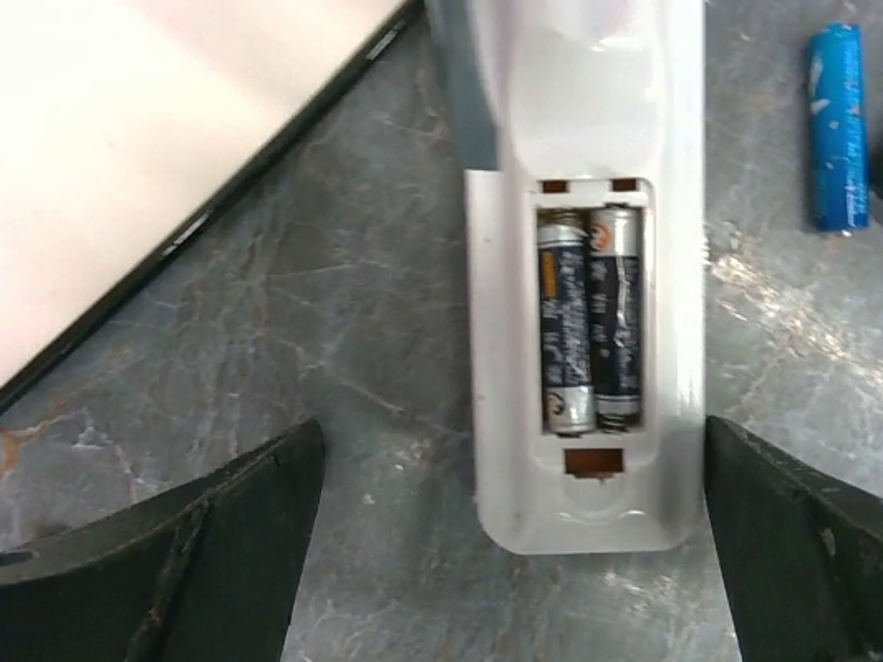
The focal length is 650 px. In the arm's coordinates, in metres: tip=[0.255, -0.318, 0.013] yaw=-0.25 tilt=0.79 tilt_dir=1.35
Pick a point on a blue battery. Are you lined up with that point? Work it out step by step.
Blue battery: pixel (835, 48)
Where the gripper would land if lowered straight down: (510, 440)
Error right in the image ~ 0.068 m
Error up in the image ~ 0.084 m
Image right, in the arm's axes = (cos(yaw), sin(yaw)) = (cos(-0.25), sin(-0.25)) = (0.969, -0.247)
Image up, in the arm's axes = (-sin(yaw), cos(yaw)) = (0.247, 0.969)
Move = error right * image right + error up * image up = 0.068 * (0.969, -0.247) + 0.084 * (0.247, 0.969) = (0.087, 0.065) m
New position = tip + move = (0.255, -0.318) + (0.087, 0.065) = (0.342, -0.253) m
Distance to move = sqrt(0.087**2 + 0.065**2) = 0.109 m
Lined up (within 0.02 m)? 0.109 >= 0.02, so no
